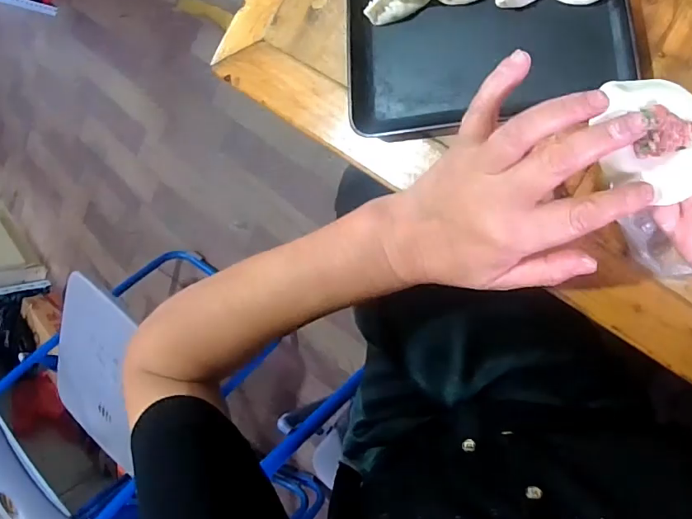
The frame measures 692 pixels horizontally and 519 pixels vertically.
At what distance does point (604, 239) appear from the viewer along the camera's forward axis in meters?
0.337

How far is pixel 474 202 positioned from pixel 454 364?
213 millimetres

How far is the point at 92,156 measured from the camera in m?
1.559

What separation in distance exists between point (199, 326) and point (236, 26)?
0.303 meters

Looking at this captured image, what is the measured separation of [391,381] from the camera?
53.4cm

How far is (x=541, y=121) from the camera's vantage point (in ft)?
0.713

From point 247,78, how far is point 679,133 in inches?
15.04

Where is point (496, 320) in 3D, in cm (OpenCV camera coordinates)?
(12.8, 5.4, 42.0)

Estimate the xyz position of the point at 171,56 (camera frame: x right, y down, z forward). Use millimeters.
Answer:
(-530, -559, 1316)

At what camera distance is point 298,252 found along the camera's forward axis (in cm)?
32.4

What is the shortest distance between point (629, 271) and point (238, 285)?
278 millimetres

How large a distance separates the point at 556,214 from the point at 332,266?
139 mm

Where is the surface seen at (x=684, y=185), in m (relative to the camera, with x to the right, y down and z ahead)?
(0.184, -0.041, 0.232)

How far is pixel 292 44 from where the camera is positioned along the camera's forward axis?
43.7 cm

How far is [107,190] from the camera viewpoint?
1519 mm

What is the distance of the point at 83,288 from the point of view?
0.992 meters

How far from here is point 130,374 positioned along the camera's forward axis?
14.08 inches

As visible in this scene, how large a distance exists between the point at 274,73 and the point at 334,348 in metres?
0.824
